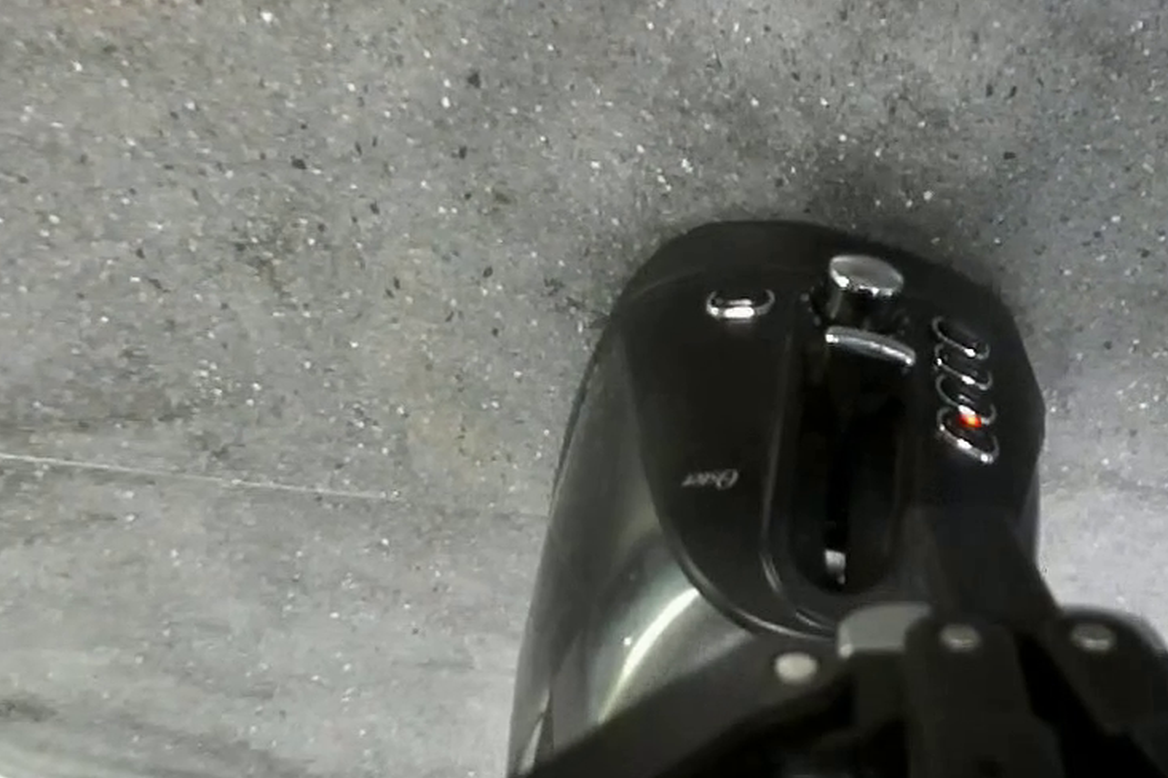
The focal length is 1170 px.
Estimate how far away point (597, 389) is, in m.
0.364
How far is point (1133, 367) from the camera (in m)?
0.432
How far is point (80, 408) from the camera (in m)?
0.468
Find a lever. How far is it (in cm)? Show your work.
Pixel: (872, 346)
Opposite edges: (825, 334), (916, 356)
Size in the image = sqrt((916 - 825)^2 + (356 - 334)^2) = 94 px
Real size ≈ 2.7 cm
Distance from the camera = focal length * real size / size in the image = 1170 * 2.7 / 94 = 33.6 cm
